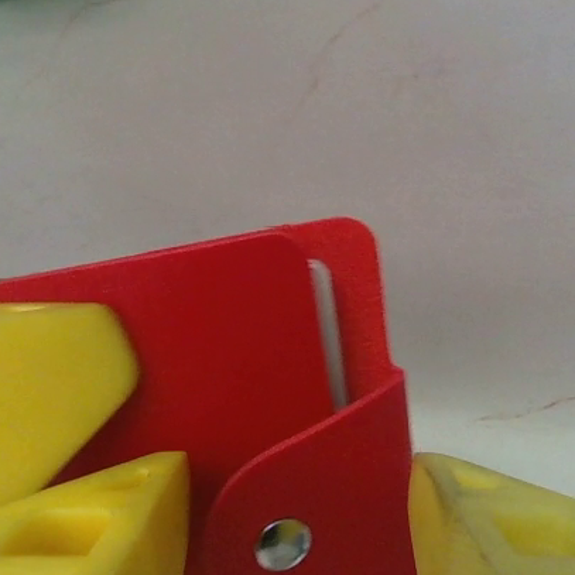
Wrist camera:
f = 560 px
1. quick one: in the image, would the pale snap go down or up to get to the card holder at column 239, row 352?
up
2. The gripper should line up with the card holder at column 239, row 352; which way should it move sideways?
left
